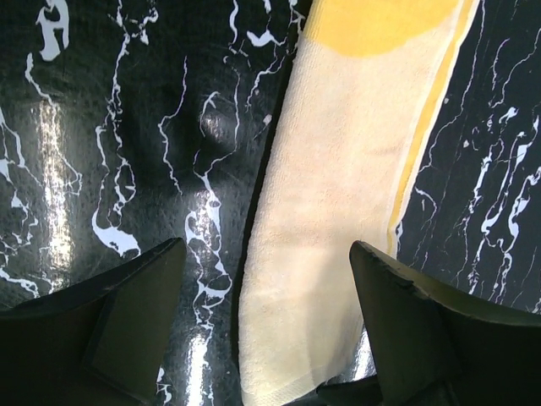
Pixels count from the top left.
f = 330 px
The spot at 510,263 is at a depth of 37.3 centimeters.
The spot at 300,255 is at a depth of 25.7 centimeters.
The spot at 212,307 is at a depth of 24.6 centimeters.
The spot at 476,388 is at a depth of 6.5 centimeters.
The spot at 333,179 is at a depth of 24.7 centimeters.
